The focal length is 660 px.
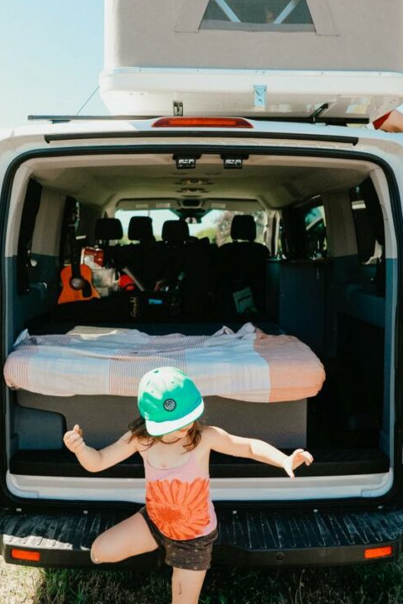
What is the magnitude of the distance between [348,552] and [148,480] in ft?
2.56

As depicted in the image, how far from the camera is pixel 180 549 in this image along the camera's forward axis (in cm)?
228

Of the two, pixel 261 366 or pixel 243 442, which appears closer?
pixel 243 442

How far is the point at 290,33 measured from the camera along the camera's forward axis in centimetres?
278

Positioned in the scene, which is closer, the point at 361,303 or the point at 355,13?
the point at 355,13

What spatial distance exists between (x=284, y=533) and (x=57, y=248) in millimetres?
2818

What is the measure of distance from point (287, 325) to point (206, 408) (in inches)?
101

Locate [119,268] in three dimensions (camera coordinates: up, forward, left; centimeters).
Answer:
(30, 587, 73)

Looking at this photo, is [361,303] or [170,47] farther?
[361,303]

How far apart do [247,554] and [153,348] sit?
1.09 m

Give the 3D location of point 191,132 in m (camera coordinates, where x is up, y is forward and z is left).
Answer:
(0.68, 2.61, 0.04)

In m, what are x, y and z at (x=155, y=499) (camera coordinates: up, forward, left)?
(-0.69, 2.30, 0.16)

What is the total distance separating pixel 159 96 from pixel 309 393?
141 centimetres

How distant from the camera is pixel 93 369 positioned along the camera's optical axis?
273cm

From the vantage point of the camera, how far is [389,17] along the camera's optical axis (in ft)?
9.17

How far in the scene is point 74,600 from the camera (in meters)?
2.93

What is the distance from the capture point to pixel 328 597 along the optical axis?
9.66 feet

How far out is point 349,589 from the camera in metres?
3.01

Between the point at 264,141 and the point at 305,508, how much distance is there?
59.4 inches

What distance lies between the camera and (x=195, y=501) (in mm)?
2282

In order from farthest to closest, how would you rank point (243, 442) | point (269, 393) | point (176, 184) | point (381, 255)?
point (176, 184) → point (381, 255) → point (269, 393) → point (243, 442)

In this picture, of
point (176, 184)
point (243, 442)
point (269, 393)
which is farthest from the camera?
point (176, 184)

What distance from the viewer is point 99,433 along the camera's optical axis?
9.48 feet
